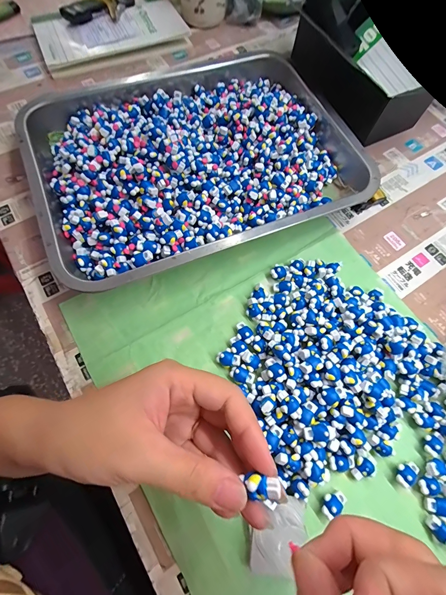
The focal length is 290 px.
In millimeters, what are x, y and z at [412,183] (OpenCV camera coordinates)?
(240, -144, 366)

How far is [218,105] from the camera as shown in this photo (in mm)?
355

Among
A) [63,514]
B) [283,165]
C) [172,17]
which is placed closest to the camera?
[63,514]

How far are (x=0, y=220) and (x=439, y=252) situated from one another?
0.49 m

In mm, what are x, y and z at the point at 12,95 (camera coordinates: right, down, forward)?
(-274, -263, 377)

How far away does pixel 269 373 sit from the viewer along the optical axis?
9.75 inches

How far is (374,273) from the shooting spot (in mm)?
315

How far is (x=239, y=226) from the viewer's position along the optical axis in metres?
0.29

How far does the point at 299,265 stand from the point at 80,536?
307 mm

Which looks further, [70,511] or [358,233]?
[358,233]

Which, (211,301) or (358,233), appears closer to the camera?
(211,301)

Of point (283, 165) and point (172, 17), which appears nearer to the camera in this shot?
point (283, 165)

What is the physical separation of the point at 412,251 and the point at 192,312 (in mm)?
259

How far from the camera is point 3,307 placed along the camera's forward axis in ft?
3.58

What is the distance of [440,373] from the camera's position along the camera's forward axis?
0.867 feet

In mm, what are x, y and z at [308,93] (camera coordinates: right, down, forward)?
(110, -260, 368)

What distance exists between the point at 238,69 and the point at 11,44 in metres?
0.33

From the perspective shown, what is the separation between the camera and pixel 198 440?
17.5 cm

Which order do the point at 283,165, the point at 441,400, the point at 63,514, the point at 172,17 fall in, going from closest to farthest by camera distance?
1. the point at 63,514
2. the point at 441,400
3. the point at 283,165
4. the point at 172,17

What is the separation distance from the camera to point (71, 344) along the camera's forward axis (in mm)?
271

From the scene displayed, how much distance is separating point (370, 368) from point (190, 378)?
183mm

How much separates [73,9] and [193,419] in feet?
1.75

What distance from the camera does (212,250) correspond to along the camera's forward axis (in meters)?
0.27
